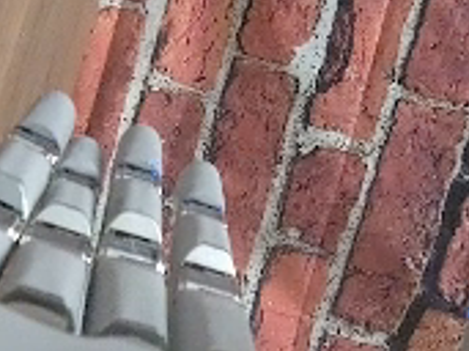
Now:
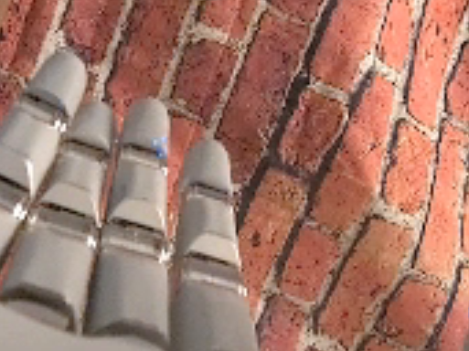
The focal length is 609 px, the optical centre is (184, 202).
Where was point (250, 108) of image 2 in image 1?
[393, 231]
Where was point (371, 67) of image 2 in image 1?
out of view
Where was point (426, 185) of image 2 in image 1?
out of view
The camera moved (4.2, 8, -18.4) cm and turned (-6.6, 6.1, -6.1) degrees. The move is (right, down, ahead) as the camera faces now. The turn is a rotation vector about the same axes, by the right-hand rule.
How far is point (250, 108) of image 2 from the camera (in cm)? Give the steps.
In image 1: (393, 231)
Lens distortion: small, but non-square pixels can throw off triangulation
Estimated depth ≈ 71.2 cm
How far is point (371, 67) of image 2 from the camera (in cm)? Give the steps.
In image 1: out of view, so can't triangulate
Estimated depth ≈ 70.0 cm
